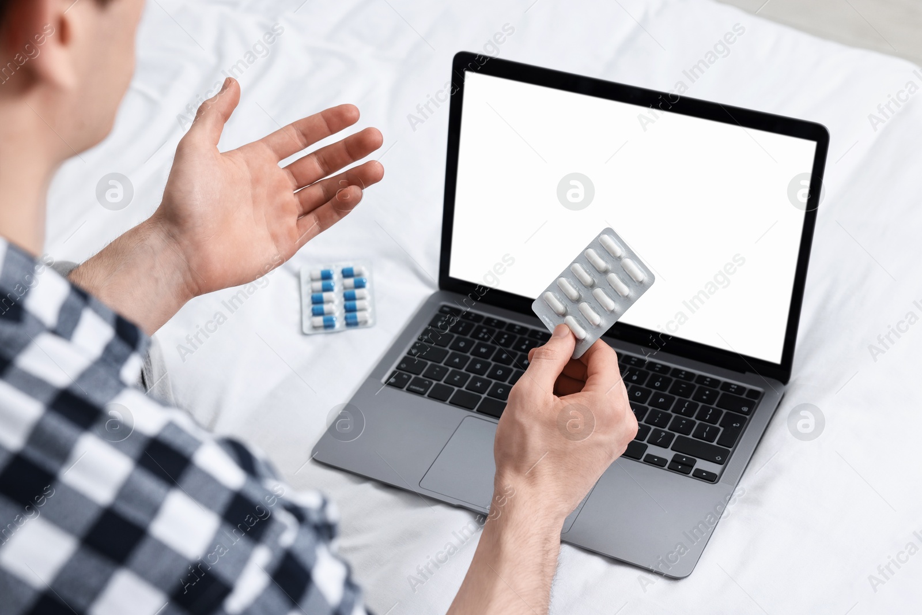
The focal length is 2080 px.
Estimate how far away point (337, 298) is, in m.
1.661
